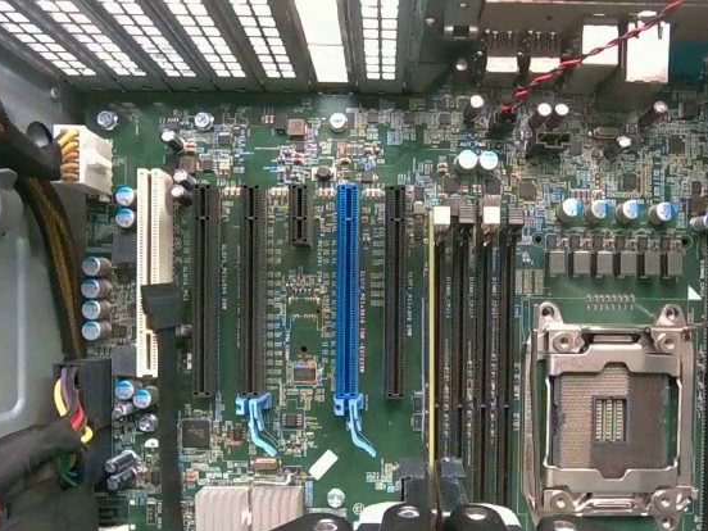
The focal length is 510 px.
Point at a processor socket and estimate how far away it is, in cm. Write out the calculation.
Pixel: (608, 430)
Edge pixels: (608, 514), (610, 327)
Apparent span = √((610 − 608)² + (514 − 327)²) = 187 px
Physical span ≈ 8.2 cm
Depth = focal length × physical span / apparent span = 510 × 8.2 / 187 = 22.4 cm
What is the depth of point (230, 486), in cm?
22.1
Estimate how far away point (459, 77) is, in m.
0.214
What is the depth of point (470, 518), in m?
0.109
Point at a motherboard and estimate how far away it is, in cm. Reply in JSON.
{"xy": [326, 332], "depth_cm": 22.2}
